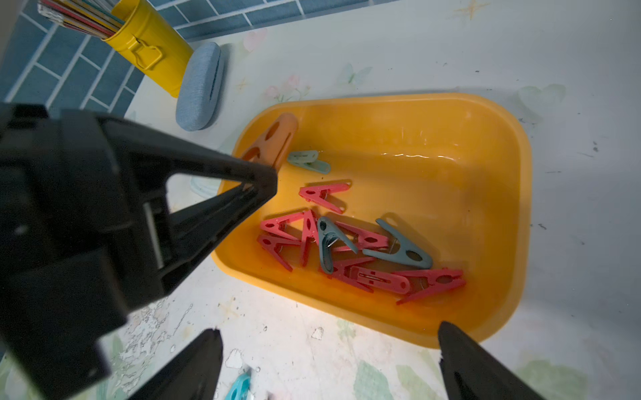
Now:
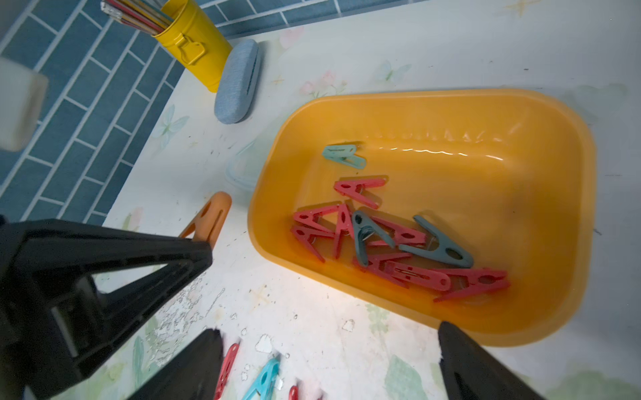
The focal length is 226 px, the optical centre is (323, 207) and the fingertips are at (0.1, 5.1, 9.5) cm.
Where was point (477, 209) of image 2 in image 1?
[434, 210]
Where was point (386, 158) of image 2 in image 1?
[349, 162]
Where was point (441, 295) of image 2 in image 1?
[403, 297]
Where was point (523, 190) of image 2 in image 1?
[475, 189]
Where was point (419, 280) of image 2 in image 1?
[381, 284]
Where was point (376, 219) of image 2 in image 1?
[340, 225]
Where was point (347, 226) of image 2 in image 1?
[313, 233]
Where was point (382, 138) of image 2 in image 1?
[344, 142]
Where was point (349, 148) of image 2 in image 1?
[312, 153]
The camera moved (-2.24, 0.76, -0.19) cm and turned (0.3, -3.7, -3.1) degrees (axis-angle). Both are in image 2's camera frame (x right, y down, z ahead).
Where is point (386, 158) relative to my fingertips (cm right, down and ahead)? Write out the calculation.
In image 1: (349, 162)
Lens distortion: small
With the camera's turn undone = (349, 162) rotated by (-0.3, 3.7, 3.1) degrees = (366, 165)
Parallax in x = 366 - 386 = -20 px
Pixels from centre = 366 - 323 = 43 px
Depth = (focal length * move right - pixels from centre * move ahead) / parallax = (226 * (-2.24) - 43 * (-0.19)) / (-20) = (-506.24 - (-8.17)) / (-20) = -498.07 / (-20) = 24.9 cm
Right of the camera ≈ 7.0 cm
Down from the camera ≈ -5.1 cm
From the fingertips = (right, down, depth) - fingertips = (7.0, -5.1, 24.9) - (0.1, 5.1, 9.5) = (6.9, -10.2, 15.4) cm
If I closed now, would that point be between the fingertips? no
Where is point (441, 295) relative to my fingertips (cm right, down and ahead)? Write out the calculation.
In image 1: (403, 297)
Lens distortion: small
With the camera's turn undone = (403, 297) rotated by (-0.3, 3.7, 3.1) degrees = (415, 305)
Parallax in x = 415 - 441 = -26 px
Pixels from centre = 415 - 323 = 92 px
Depth = (focal length * move right - pixels from centre * move ahead) / parallax = (226 * (-2.24) - 92 * (-0.19)) / (-26) = (-506.24 - (-17.48)) / (-26) = -488.76 / (-26) = 18.8 cm
Right of the camera ≈ 9.8 cm
Down from the camera ≈ 6.8 cm
From the fingertips = (right, down, depth) - fingertips = (9.8, 6.8, 18.8) - (0.1, 5.1, 9.5) = (9.7, 1.7, 9.3) cm
If I closed now, would that point be between the fingertips? no
